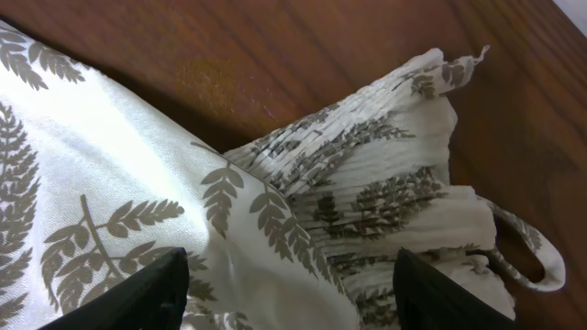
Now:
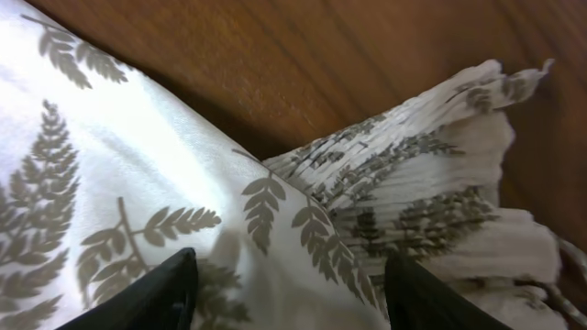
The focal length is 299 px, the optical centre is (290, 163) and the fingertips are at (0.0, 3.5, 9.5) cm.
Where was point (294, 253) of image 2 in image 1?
[251, 235]
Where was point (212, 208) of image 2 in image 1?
[174, 199]
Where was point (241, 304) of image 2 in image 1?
[205, 284]
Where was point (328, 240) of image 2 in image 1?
[285, 223]
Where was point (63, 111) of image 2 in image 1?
[19, 112]
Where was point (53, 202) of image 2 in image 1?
[14, 203]
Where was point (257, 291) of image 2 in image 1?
[218, 273]
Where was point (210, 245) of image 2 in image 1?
[173, 233]
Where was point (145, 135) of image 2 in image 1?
[105, 132]
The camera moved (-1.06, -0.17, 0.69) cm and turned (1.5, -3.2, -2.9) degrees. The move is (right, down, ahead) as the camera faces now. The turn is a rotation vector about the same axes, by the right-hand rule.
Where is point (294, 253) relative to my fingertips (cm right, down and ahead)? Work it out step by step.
In image 1: (251, 235)
Lens distortion: small
Without the rotation = (251, 235) rotated by (-1.5, 3.2, 2.9) degrees = (264, 241)
Shift in x = 264 - 294 = -30 px
Pixels from centre = 264 - 290 = -26 px
Depth = (focal length · move right - pixels from centre · move ahead) / shift = (299 · (-1.06) - (-26) · 0.69) / (-30) = (-316.94 - (-17.94)) / (-30) = -299 / (-30) = 10.0 cm
Right of the camera = (x - centre x) · depth / focal length = (294 - 290) · 10.0 / 299 = 0.1 cm
Down from the camera = (y - centre y) · depth / focal length = (253 - 163) · 10.0 / 299 = 3.0 cm
From the fingertips = (right, down, depth) - fingertips = (0.1, 3.0, 10.0) - (0.0, 3.5, 9.5) = (0.1, -0.5, 0.5) cm
Between the fingers? maybe
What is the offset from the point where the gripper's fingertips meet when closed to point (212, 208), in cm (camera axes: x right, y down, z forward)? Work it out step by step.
In image 1: (174, 199)
Lens distortion: small
Without the rotation = (174, 199) rotated by (-1.5, 3.2, 2.9) degrees = (191, 201)
Shift in x = 191 - 212 = -21 px
Pixels from centre = 191 - 290 = -99 px
Depth = (focal length · move right - pixels from centre · move ahead) / shift = (299 · (-1.06) - (-99) · 0.69) / (-21) = (-316.94 - (-68.31)) / (-21) = -248.63 / (-21) = 11.8 cm
Right of the camera = (x - centre x) · depth / focal length = (212 - 290) · 11.8 / 299 = -3.1 cm
Down from the camera = (y - centre y) · depth / focal length = (208 - 163) · 11.8 / 299 = 1.8 cm
From the fingertips = (right, down, depth) - fingertips = (-3.1, 1.8, 11.8) - (0.0, 3.5, 9.5) = (-3.1, -1.7, 2.3) cm
Between the fingers? no
